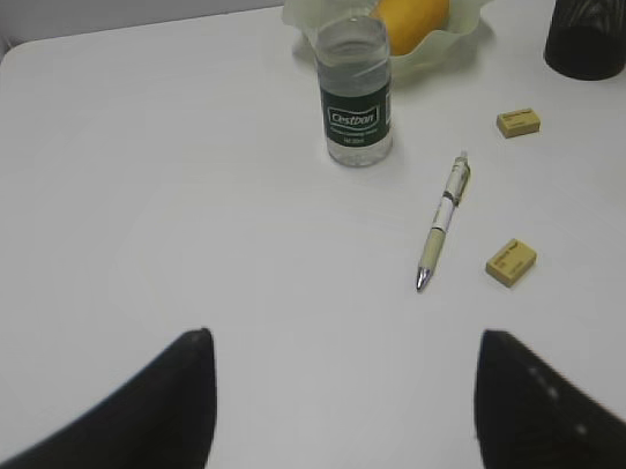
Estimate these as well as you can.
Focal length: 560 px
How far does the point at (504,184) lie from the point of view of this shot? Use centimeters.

45.5 centimeters

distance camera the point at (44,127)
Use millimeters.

558 millimeters

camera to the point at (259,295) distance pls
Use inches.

16.0 inches

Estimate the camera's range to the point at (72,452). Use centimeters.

7.7 centimeters

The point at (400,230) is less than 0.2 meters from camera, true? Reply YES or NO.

NO

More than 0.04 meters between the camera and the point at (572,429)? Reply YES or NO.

YES

